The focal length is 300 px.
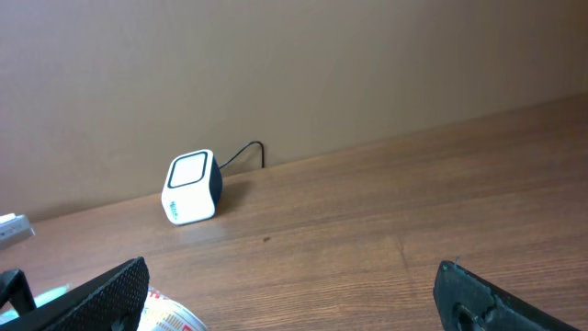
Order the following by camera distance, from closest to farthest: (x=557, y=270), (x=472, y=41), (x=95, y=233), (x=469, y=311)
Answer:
1. (x=469, y=311)
2. (x=557, y=270)
3. (x=472, y=41)
4. (x=95, y=233)

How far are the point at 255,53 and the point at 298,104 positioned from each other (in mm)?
124

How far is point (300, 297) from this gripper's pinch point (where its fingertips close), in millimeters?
248

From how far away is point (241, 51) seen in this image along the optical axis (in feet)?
1.829

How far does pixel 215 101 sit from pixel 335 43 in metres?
0.259

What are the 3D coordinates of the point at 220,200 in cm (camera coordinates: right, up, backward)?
(-13.5, -6.9, -56.7)

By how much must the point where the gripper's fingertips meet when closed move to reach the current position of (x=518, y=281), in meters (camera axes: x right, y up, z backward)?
(0.207, -0.072, -0.174)

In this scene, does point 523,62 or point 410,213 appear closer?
point 410,213

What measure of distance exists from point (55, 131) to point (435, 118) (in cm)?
80.6

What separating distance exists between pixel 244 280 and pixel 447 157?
1.224 feet

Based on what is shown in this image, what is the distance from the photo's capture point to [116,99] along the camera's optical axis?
60.6 cm

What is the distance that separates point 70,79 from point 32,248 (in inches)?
13.97

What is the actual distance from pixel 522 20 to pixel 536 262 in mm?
450

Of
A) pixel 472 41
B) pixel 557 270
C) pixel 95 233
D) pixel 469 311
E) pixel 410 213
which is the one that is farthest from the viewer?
pixel 95 233

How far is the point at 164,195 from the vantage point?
0.510m

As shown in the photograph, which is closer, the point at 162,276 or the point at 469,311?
the point at 469,311

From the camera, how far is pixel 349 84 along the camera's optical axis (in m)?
0.575

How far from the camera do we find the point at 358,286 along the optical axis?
0.312 m

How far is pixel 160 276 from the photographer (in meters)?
0.414

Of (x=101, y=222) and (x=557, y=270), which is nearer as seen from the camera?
(x=557, y=270)

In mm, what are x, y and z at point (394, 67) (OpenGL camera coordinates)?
(194, 182, -558)

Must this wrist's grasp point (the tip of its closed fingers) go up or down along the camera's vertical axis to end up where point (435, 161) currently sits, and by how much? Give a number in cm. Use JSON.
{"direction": "up", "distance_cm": 4.0}

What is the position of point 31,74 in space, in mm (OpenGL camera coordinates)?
(-520, 179, -591)

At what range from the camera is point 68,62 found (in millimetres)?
578

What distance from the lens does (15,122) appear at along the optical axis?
2.089 feet

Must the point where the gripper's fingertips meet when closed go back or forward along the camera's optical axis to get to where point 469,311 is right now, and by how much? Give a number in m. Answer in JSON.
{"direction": "back", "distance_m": 0.019}

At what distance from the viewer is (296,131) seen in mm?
621
